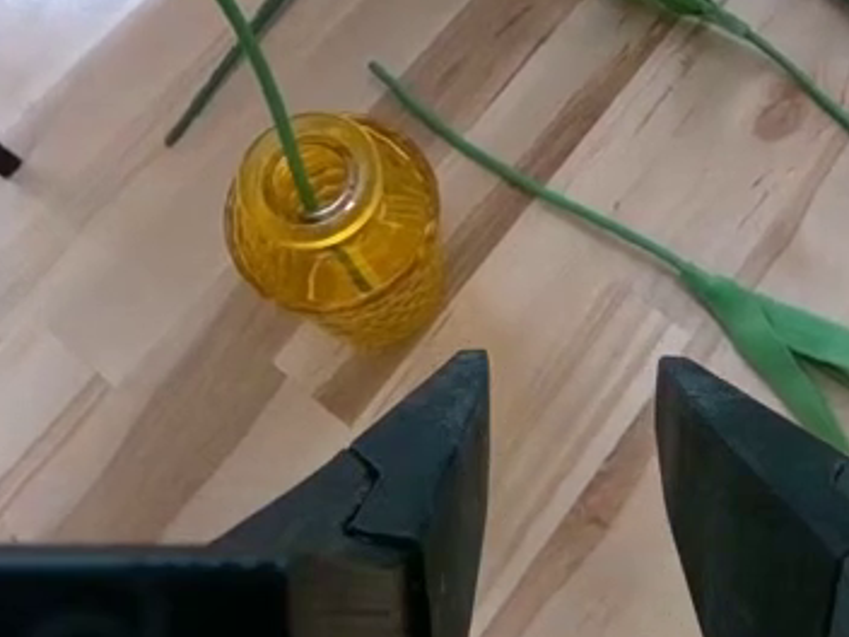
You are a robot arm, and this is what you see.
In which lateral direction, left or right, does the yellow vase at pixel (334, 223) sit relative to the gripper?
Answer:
Left
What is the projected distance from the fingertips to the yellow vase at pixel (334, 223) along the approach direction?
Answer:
Roughly 13.4cm
